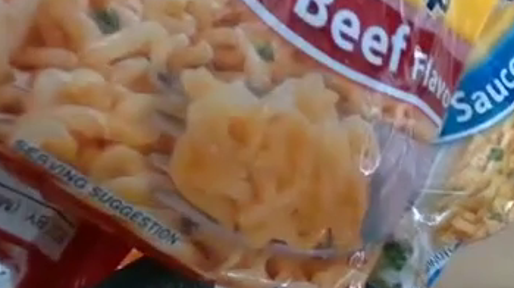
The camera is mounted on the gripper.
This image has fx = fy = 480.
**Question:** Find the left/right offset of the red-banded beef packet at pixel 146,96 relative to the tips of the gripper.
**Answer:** 0.036 metres to the left

